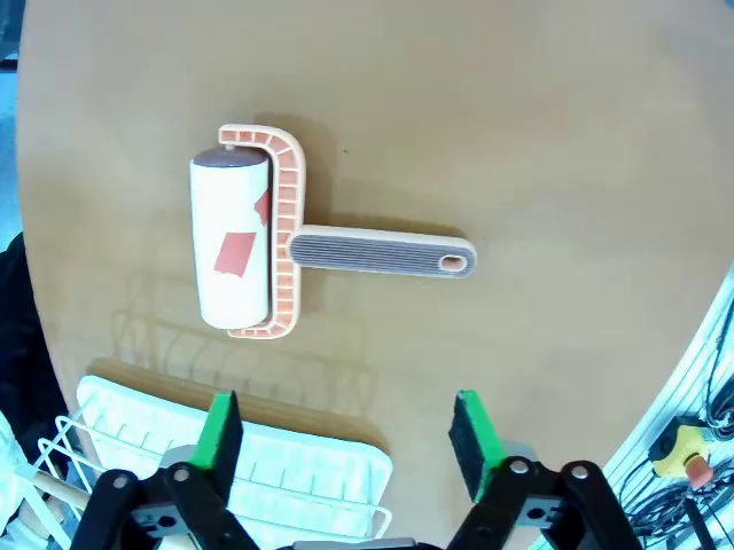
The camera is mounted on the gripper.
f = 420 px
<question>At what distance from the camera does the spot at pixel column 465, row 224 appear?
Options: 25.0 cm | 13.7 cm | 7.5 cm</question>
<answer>25.0 cm</answer>
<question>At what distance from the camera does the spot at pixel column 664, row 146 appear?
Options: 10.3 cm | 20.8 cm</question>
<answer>20.8 cm</answer>
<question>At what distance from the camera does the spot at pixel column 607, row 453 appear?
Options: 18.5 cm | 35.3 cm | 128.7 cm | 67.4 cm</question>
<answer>35.3 cm</answer>
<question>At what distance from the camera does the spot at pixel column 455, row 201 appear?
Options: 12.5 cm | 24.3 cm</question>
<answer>24.3 cm</answer>
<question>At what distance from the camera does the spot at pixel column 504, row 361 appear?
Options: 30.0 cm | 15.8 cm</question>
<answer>30.0 cm</answer>
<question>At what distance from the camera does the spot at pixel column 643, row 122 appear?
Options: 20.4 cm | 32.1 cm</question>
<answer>20.4 cm</answer>
